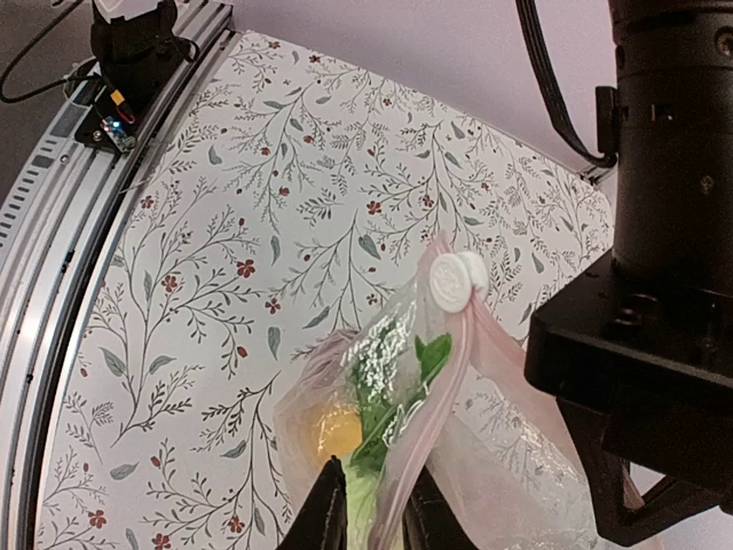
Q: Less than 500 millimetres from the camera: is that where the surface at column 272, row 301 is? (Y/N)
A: Y
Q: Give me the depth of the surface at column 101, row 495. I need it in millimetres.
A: 252 millimetres
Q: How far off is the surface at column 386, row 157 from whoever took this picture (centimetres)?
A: 48.2 centimetres
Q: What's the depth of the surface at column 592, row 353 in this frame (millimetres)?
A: 54 millimetres
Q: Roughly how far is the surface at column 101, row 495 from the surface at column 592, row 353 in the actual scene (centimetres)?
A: 38.5 centimetres
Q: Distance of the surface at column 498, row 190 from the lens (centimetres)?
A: 53.4 centimetres
